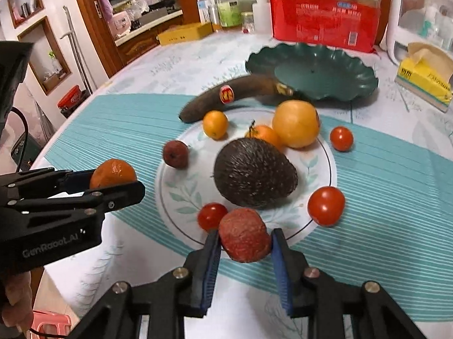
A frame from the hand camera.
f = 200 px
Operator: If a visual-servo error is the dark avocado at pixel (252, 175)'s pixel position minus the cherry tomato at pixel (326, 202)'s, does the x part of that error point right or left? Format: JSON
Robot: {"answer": "left"}
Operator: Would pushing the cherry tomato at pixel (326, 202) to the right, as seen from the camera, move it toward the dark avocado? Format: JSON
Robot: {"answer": "no"}
